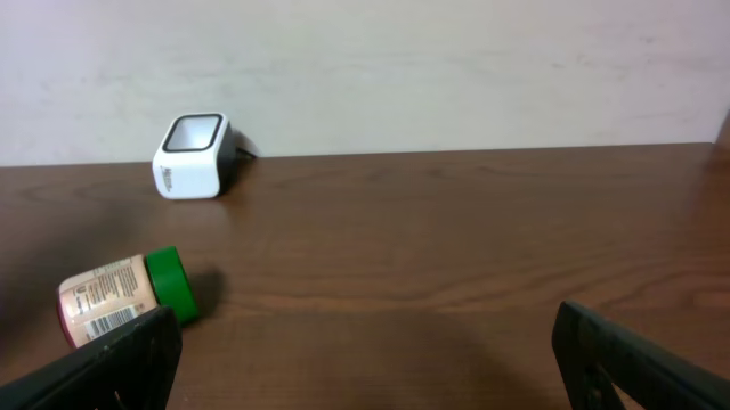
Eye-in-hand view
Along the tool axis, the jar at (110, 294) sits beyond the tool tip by 13.7 cm.
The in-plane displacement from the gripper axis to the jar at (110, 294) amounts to 17.9 cm to the left and 9.6 cm down.
